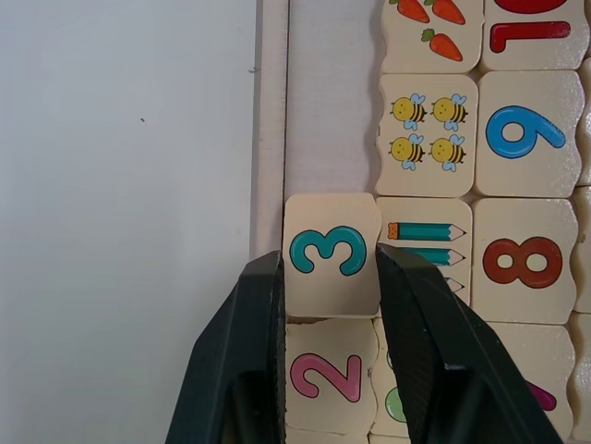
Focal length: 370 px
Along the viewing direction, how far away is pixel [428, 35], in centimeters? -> approx. 10.5 cm
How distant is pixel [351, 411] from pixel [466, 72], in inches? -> approx. 4.2 in
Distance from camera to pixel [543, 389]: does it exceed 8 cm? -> yes
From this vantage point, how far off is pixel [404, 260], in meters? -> approx. 0.085 m
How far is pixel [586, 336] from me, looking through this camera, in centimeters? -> approx. 10.1 cm
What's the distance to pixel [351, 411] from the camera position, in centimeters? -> approx. 11.0 cm
